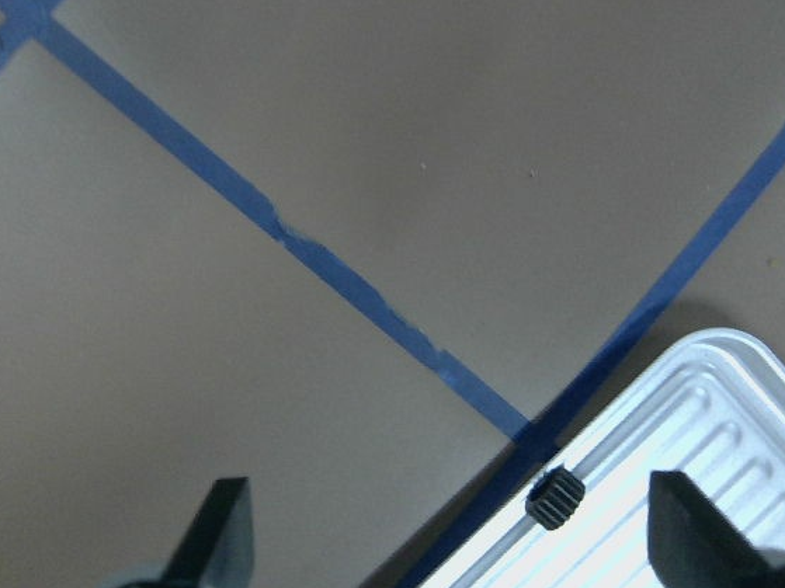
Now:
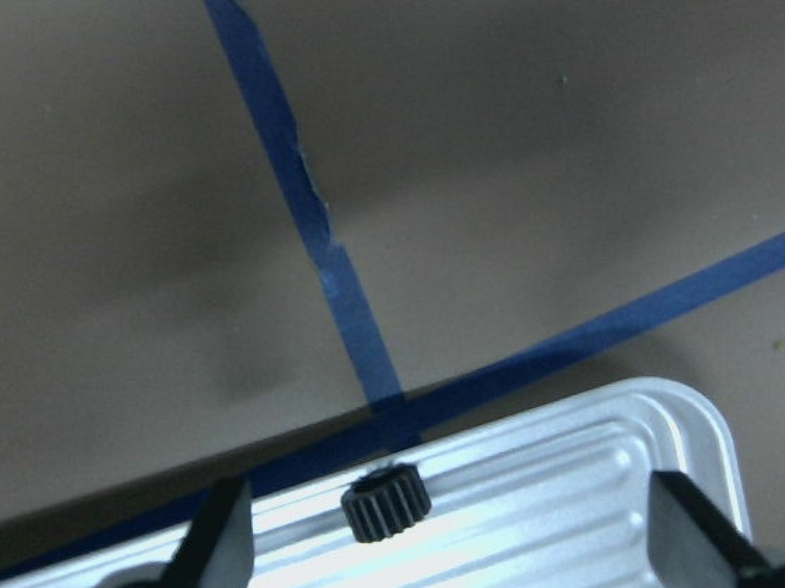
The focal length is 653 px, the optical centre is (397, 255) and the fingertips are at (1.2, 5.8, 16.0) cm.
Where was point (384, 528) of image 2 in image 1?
[561, 515]
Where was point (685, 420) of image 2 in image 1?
[730, 346]
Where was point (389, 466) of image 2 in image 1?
[545, 474]
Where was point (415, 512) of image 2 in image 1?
[576, 496]
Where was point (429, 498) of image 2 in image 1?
[581, 482]
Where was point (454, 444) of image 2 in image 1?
[580, 439]
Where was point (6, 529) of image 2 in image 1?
out of view
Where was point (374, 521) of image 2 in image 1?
[553, 513]
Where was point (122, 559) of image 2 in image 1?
out of view
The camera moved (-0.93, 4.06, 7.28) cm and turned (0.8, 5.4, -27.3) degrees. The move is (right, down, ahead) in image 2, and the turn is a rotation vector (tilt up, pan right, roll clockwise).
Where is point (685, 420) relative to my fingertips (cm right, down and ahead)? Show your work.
Same point in image 1: (730, 346)
Lens distortion: small
With the camera's turn undone = (730, 346) rotated by (-0.8, -5.4, 27.3) degrees = (582, 475)
Parallax in x = 582 − 685 = -103 px
Pixels from centre = 582 − 397 = 185 px
Depth = (focal length × move right − pixels from centre × move ahead) ÷ parallax = (653 × (-0.93) − 185 × 7.28) ÷ (-103) = (-607.29 − 1346.8) ÷ (-103) = -1954.09 ÷ (-103) = 19.0 cm
Right of the camera = (x − centre x) × depth ÷ focal length = (685 − 397) × 19.0 ÷ 653 = 8.4 cm
Down from the camera = (y − centre y) × depth ÷ focal length = (420 − 255) × 19.0 ÷ 653 = 4.8 cm
From the fingertips = (right, down, depth) − fingertips = (8.4, 4.8, 19.0) − (1.2, 5.8, 16.0) = (7.2, -1.0, 3.0) cm
Between the fingers? no
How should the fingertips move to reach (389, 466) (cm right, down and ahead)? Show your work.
Same point in image 1: (545, 474)
Lens distortion: small
With the camera's turn undone = (545, 474) rotated by (-0.8, -5.4, 27.3) degrees = (367, 511)
Parallax in y = 511 − 466 = 45 px
Pixels from centre = 511 − 255 = 256 px
Depth = (focal length × move down − pixels from centre × move ahead) ÷ parallax = (653 × 4.06 − 256 × 7.28) ÷ 45 = (2651.18 − 1863.68) ÷ 45 = 787.5 ÷ 45 = 17.5 cm
Right of the camera = (x − centre x) × depth ÷ focal length = (389 − 397) × 17.5 ÷ 653 = -0.2 cm
Down from the camera = (y − centre y) × depth ÷ focal length = (466 − 255) × 17.5 ÷ 653 = 5.7 cm
From the fingertips = (right, down, depth) − fingertips = (-0.2, 5.7, 17.5) − (1.2, 5.8, 16.0) = (-1.4, -0.1, 1.5) cm
Between the fingers? no
